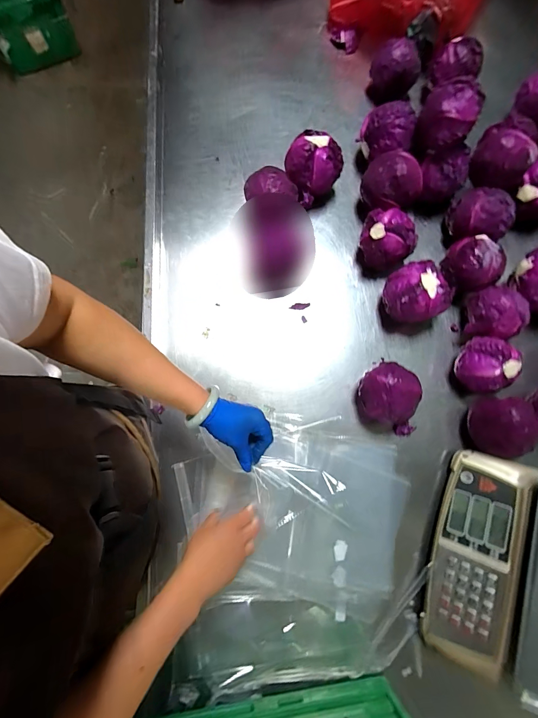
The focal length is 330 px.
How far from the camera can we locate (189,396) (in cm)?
45.1

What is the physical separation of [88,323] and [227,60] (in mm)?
836

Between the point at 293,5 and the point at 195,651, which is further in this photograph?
the point at 293,5

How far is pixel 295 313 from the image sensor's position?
69.8 cm

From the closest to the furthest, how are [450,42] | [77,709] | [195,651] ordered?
[77,709] < [195,651] < [450,42]

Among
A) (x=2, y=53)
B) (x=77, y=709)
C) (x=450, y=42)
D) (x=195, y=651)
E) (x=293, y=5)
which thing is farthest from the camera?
(x=2, y=53)

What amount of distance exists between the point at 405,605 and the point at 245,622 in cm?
28.5

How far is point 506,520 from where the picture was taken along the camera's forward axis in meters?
0.55

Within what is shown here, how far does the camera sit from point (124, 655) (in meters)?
0.35

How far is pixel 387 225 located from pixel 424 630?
2.373 ft

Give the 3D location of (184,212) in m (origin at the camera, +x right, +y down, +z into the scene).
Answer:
(-0.192, -0.332, 0.741)

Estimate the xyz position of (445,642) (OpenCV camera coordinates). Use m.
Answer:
(0.290, 0.464, 0.539)

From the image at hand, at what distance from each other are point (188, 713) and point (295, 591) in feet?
0.77

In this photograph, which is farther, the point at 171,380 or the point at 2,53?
the point at 2,53

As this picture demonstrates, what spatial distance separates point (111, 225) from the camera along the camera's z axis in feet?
5.08

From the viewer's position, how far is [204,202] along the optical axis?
2.468 feet

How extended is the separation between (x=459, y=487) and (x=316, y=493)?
26.3cm

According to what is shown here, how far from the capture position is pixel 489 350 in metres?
0.59

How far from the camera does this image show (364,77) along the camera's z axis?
0.82 meters

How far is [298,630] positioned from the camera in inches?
22.43

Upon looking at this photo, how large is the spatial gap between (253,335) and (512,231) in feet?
2.16

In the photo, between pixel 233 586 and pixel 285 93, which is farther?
pixel 285 93

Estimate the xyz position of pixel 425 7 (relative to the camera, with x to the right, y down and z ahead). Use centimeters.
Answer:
(35.2, -79.0, 73.1)
